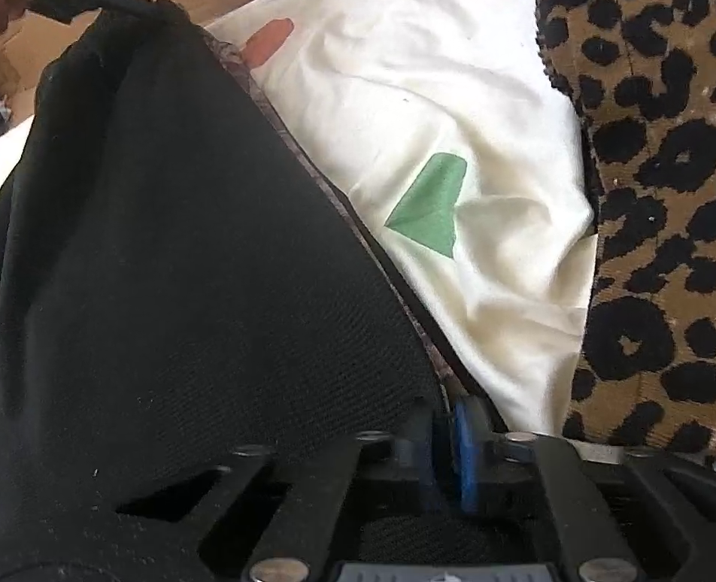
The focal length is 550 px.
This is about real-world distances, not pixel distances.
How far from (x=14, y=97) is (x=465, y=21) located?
72.6cm

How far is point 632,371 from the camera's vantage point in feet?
0.44

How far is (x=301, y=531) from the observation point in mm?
66

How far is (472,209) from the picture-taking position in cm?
19.6

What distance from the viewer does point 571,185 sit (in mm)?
189

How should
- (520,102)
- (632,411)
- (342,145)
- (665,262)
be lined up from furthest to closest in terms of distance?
(342,145), (520,102), (665,262), (632,411)

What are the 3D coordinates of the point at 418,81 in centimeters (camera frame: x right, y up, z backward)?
(2.8, 10.4, -26.4)

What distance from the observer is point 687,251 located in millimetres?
143

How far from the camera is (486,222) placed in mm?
195

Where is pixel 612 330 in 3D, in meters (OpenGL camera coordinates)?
(0.071, -0.011, -0.146)

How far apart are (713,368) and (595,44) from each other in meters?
0.11

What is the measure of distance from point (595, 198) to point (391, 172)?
8.8 cm

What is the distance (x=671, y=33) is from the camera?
139 millimetres

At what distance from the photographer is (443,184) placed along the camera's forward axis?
213 mm

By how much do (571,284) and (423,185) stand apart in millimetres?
75

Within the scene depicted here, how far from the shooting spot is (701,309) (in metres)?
0.14

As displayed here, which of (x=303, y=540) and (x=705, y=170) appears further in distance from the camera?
(x=705, y=170)

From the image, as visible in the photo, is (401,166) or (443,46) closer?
(401,166)

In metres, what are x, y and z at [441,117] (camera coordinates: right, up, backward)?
(0.035, 0.075, -0.234)

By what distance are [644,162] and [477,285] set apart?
6.7 centimetres

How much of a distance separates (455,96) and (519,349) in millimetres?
134

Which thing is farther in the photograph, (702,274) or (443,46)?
(443,46)

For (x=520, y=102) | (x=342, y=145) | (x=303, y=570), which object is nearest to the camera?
(x=303, y=570)
